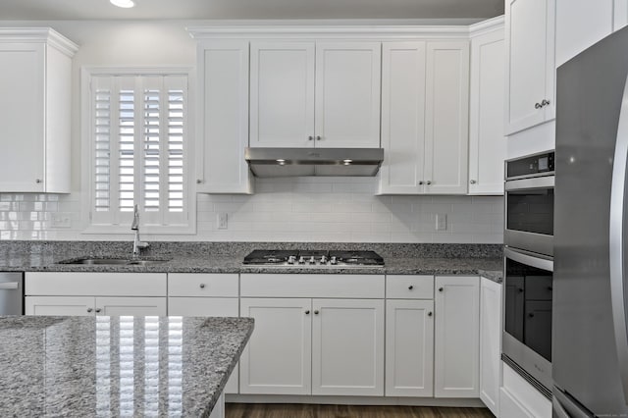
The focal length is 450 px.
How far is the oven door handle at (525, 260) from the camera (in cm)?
176.9
